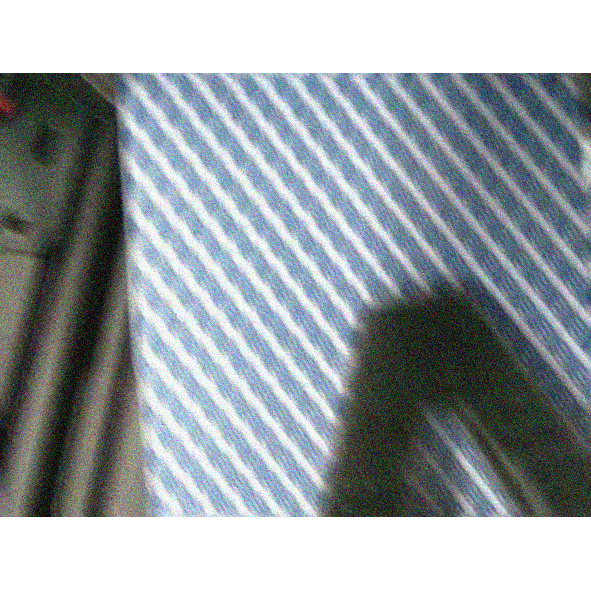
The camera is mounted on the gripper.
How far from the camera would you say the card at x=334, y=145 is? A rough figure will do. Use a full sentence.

The depth of the card at x=334, y=145 is 74 mm.

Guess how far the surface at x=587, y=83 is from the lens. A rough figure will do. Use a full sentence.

The surface at x=587, y=83 has a depth from the camera of 70 mm.

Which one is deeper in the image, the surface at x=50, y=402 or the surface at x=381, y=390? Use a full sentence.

Of the two, the surface at x=381, y=390 and the surface at x=50, y=402, the farther is the surface at x=50, y=402.

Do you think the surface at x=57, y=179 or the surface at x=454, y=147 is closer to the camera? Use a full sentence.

Of the surface at x=454, y=147 and the surface at x=57, y=179, the one nearer the lens is the surface at x=454, y=147.

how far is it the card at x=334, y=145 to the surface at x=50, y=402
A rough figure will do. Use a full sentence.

A string stretched from the card at x=334, y=145 to the surface at x=50, y=402 would measure 205 mm.

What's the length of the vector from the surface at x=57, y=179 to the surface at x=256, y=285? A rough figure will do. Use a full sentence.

The distance from the surface at x=57, y=179 to the surface at x=256, y=285 is 202 mm.

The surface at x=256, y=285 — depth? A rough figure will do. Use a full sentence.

The estimated depth of the surface at x=256, y=285 from the camera is 76 mm.

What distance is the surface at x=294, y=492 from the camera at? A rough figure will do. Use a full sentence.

Relative to the camera, the surface at x=294, y=492 sits at a depth of 76 mm.

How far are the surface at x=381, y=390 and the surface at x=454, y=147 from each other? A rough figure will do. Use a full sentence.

As the crow flies, the surface at x=381, y=390 to the surface at x=454, y=147 is 33 mm.

